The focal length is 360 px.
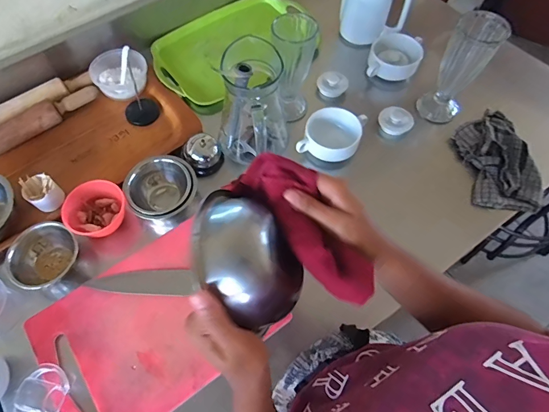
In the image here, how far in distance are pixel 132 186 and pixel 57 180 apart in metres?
0.18

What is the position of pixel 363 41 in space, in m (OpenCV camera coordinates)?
(0.207, -0.388, 0.872)

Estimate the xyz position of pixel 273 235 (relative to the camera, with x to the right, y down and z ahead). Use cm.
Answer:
(-0.1, 2.6, 31.2)

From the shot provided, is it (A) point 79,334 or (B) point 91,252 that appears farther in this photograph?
(B) point 91,252

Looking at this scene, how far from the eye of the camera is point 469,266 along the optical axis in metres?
1.57

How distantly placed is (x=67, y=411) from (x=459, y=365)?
1.652ft

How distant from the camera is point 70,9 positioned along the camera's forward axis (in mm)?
721

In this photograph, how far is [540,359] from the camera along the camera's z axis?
0.25 metres

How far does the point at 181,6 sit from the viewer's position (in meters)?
0.85

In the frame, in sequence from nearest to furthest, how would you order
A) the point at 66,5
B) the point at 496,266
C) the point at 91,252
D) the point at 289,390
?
the point at 289,390, the point at 91,252, the point at 66,5, the point at 496,266

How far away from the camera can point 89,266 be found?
0.65 metres

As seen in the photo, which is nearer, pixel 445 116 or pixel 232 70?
pixel 232 70

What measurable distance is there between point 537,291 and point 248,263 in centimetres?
172.9

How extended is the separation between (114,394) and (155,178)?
34.8cm

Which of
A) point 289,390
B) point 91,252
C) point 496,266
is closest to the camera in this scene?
point 289,390

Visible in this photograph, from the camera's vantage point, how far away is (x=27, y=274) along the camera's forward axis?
0.56m

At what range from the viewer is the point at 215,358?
11.23 inches

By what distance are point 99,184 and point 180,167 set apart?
0.14 metres

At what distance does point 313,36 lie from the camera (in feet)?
2.02

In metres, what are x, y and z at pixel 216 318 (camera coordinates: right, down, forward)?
(-0.045, 0.087, 0.277)

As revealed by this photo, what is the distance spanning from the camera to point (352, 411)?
27.0 centimetres

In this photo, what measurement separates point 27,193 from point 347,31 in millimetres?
762

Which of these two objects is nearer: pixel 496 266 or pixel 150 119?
pixel 150 119
